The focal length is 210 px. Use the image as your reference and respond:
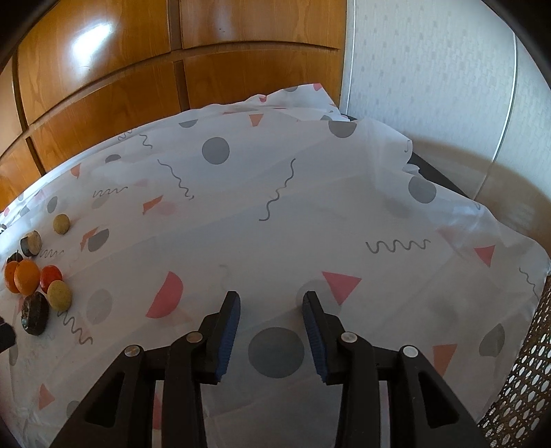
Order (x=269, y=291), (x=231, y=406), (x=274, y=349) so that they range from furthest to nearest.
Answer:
1. (x=269, y=291)
2. (x=274, y=349)
3. (x=231, y=406)

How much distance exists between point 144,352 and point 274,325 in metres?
0.073

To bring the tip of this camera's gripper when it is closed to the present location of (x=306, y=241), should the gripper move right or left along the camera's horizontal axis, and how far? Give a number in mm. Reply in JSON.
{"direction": "right", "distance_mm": 25}

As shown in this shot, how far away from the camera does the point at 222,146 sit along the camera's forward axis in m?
0.201

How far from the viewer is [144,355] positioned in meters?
0.062

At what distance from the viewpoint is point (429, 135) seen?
0.917ft

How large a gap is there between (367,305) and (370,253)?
4.4cm

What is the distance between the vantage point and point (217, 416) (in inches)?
3.08

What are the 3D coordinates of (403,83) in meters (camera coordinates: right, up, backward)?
(0.263, 0.311, -0.271)

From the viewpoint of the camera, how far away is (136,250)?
0.152m

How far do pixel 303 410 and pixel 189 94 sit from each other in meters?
0.478

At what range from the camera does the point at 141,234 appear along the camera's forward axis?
0.538 ft

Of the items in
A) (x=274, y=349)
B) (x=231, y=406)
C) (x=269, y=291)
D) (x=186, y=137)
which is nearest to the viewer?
(x=231, y=406)

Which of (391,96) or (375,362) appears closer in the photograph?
(375,362)

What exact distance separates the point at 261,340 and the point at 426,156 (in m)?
0.424

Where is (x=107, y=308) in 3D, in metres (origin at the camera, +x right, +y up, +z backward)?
(-0.121, -0.050, -0.116)

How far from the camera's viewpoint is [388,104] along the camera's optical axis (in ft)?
1.090

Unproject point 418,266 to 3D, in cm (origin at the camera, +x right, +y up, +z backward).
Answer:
(11.7, -2.1, -13.8)

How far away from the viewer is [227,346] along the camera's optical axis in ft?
0.252

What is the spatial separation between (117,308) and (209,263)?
0.079 metres

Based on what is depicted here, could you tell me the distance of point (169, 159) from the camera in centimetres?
21.0

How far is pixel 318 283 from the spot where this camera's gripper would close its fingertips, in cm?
3.1

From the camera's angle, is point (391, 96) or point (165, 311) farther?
point (391, 96)

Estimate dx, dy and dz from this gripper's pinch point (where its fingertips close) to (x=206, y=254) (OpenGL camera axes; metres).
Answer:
(-0.048, 0.026, -0.020)

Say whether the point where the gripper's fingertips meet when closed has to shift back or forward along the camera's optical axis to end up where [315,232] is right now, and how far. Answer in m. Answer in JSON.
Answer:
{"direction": "forward", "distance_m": 0.034}

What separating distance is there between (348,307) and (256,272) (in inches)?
2.54

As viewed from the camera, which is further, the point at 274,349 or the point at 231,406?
the point at 274,349
